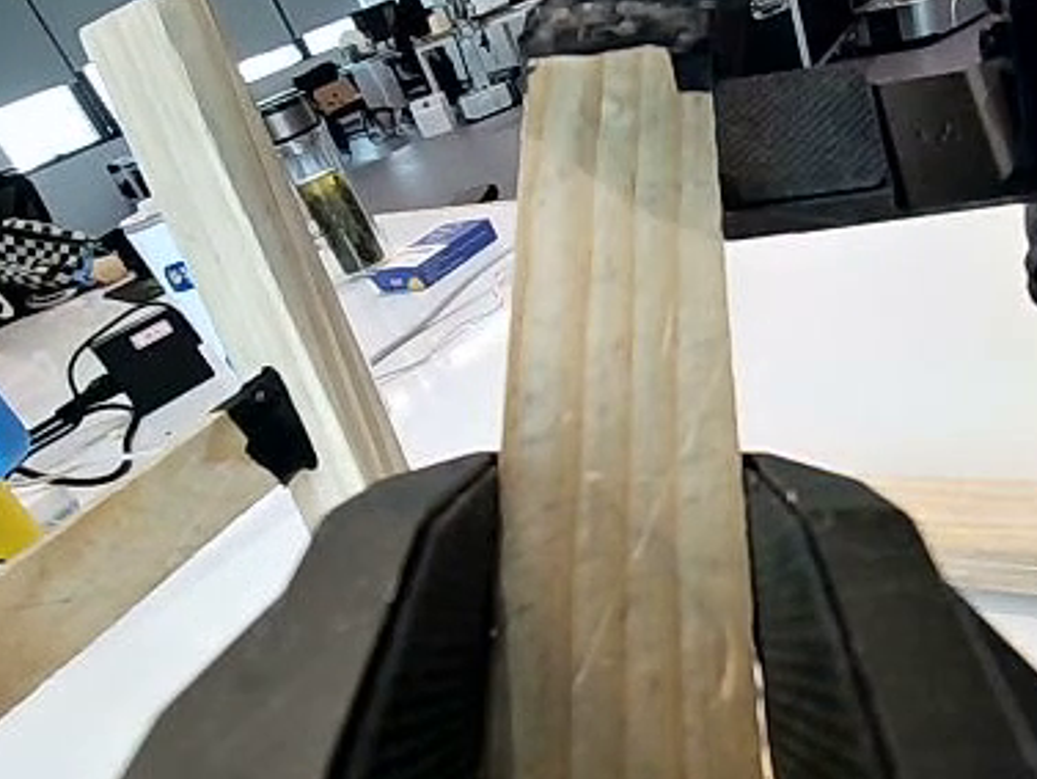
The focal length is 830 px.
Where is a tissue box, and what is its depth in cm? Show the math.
Location: (438, 251)
Edge pixels: (381, 287), (487, 223)
Size in pixels = √((487 − 381)² + (287 − 223)²) = 124 px
Physical size ≈ 11.8 cm
Depth = focal length × physical size / size in pixels = 830 × 11.8 / 124 = 79.0 cm
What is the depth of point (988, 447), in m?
0.31
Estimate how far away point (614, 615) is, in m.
0.09
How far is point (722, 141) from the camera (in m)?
0.14
